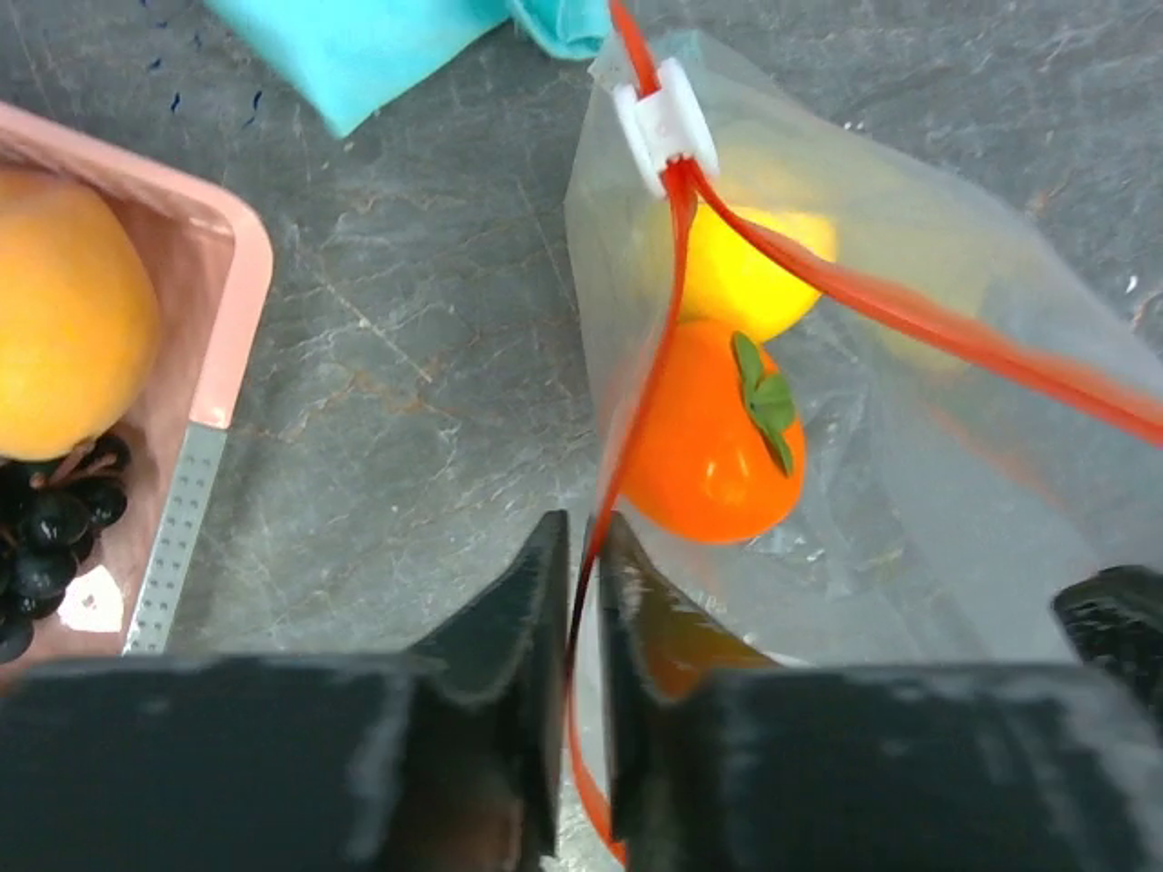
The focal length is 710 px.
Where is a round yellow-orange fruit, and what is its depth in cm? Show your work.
Position in the image: (79, 300)
Opposite edges: (80, 186), (80, 442)
Apparent size = 442 - 186 = 256 px
True size ~ 7.8 cm
Depth = focal length * true size / apparent size = 710 * 7.8 / 256 = 21.6 cm
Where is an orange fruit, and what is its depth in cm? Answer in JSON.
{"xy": [716, 458], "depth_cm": 23.8}
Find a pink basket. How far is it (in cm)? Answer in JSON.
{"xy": [204, 244], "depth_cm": 26.3}
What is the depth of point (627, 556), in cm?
11.6
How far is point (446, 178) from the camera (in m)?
0.291
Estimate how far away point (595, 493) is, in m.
0.335
